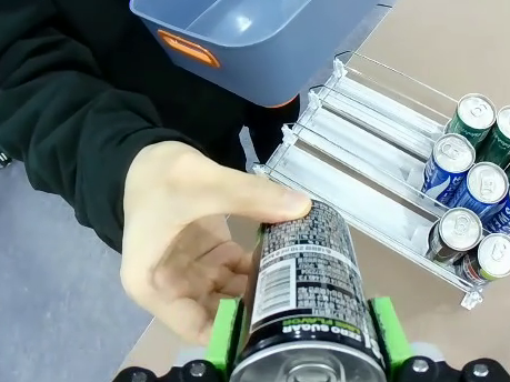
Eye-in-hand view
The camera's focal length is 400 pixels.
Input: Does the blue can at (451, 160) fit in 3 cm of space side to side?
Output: No
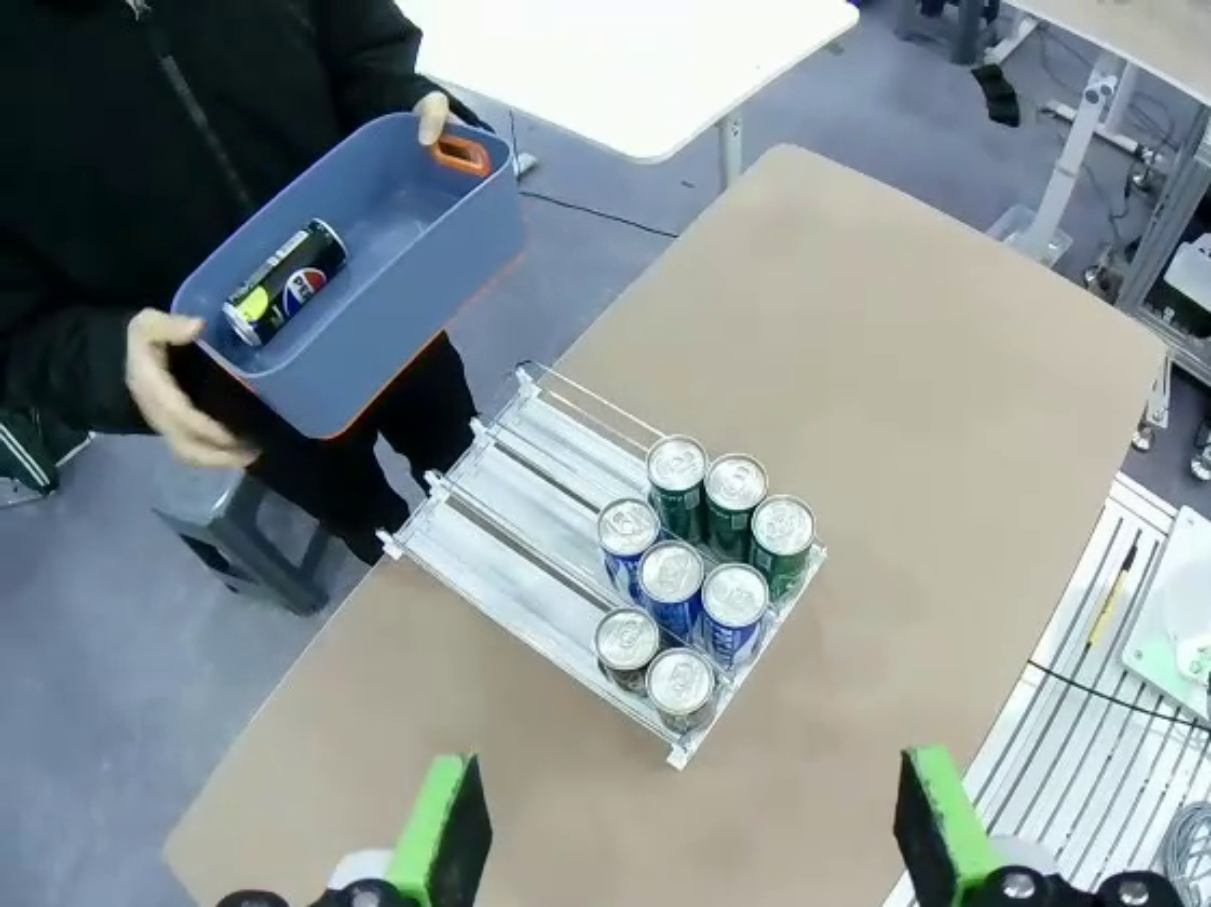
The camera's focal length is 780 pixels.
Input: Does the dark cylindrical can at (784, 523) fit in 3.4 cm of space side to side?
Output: No
